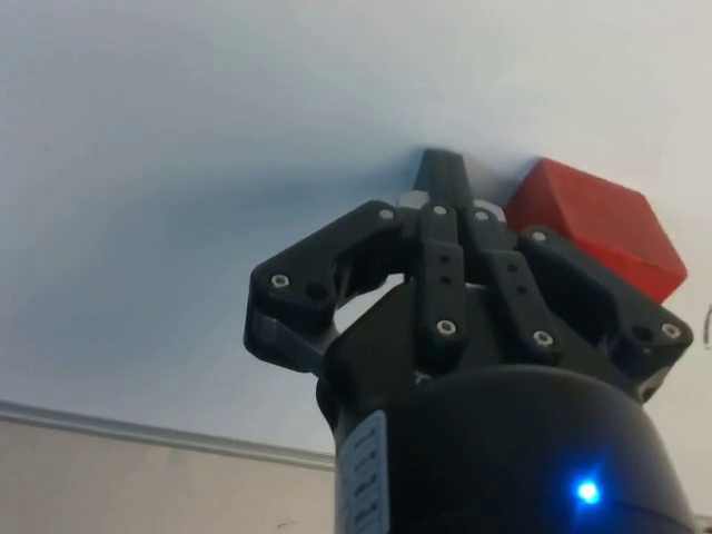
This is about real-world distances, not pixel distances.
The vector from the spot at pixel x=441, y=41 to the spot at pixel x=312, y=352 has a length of 5.1 in.
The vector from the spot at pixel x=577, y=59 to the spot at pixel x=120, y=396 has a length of 10.7 in.
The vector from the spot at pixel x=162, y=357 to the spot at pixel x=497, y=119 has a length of 7.8 in.
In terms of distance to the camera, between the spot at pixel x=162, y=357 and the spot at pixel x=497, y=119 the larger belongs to the spot at pixel x=162, y=357.
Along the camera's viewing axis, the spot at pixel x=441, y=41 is 9.1 in out.
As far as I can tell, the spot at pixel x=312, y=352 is 6.2 in from the camera.
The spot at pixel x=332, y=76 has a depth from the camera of 9.4 in.
